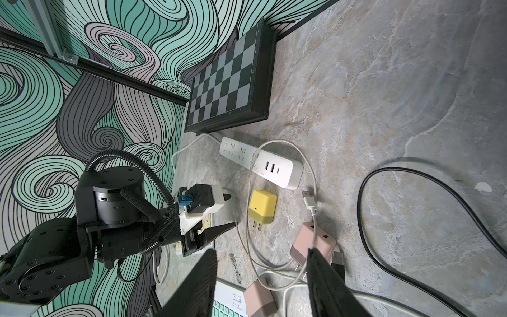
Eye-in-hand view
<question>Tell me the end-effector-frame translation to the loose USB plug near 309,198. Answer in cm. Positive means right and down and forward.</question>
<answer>6.6, 6.5, 12.7</answer>
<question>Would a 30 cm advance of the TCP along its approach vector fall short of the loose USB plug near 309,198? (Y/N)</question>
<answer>N</answer>
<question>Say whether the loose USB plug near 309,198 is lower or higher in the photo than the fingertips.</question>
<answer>higher</answer>
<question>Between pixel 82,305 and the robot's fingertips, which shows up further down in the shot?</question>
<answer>pixel 82,305</answer>
